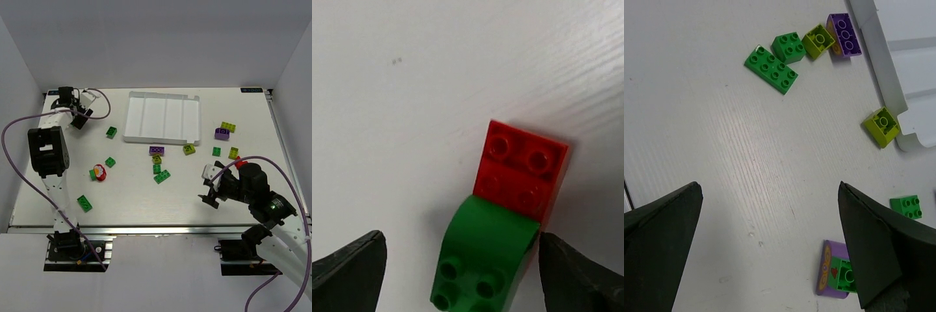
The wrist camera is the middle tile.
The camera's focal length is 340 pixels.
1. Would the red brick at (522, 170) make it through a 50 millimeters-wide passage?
Yes
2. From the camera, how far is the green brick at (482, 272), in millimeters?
131
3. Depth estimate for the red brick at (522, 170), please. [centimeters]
13.1
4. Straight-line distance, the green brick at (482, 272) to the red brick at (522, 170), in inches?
1.6
